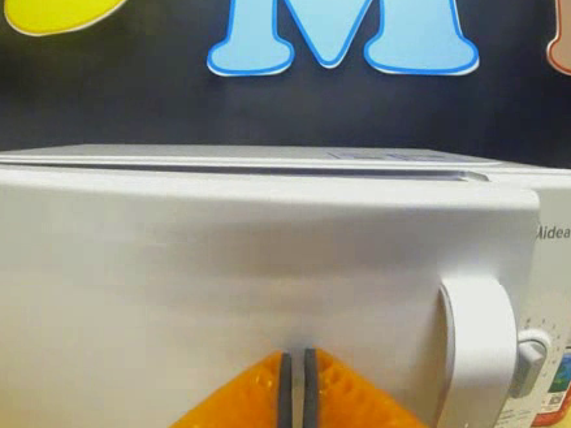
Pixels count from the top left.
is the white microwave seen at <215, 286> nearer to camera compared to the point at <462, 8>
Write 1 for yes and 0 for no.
1
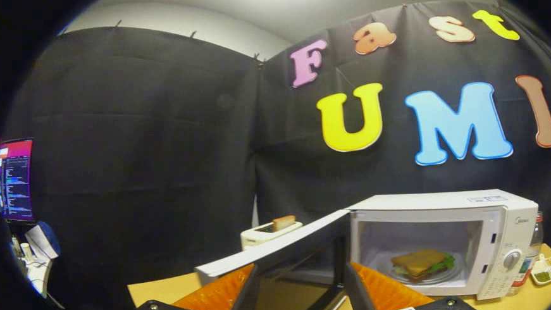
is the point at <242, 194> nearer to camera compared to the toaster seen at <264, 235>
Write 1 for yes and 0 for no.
0
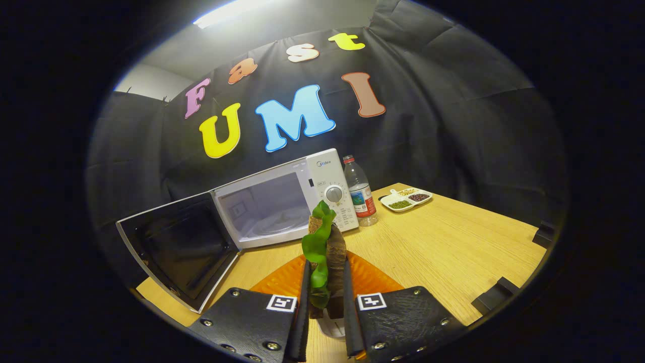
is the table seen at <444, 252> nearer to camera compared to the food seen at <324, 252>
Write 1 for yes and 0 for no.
0
